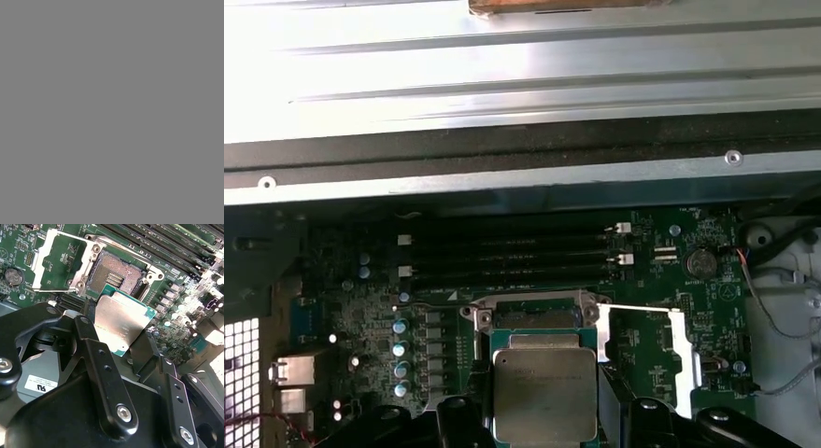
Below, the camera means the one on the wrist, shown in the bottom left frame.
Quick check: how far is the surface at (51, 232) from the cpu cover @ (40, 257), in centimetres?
2.2 cm
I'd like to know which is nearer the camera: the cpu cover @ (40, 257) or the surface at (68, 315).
the surface at (68, 315)
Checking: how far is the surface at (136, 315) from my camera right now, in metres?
0.143 m
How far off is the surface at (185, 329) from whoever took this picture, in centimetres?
27.1 cm
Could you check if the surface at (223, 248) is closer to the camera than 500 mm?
yes
